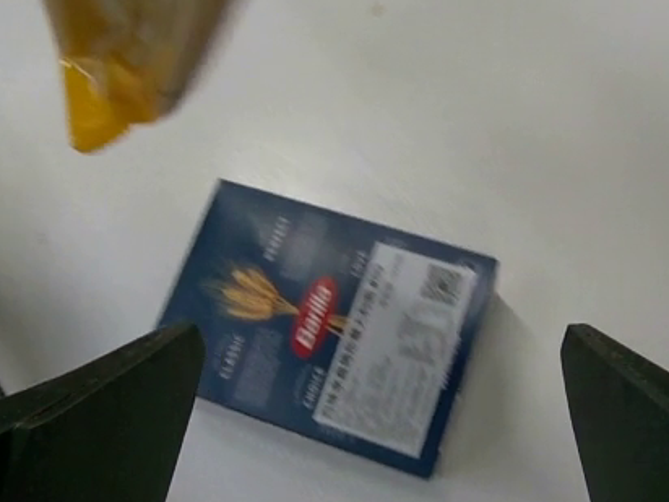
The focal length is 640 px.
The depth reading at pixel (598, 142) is 0.479 m.
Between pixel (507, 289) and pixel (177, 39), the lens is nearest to pixel (177, 39).
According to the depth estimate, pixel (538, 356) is 0.439 m from the camera.
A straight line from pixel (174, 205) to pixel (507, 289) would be 0.272 m long.
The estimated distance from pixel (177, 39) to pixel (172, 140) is 0.360 m.
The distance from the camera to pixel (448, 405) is 0.366 m.
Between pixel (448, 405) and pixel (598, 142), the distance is 0.251 m.
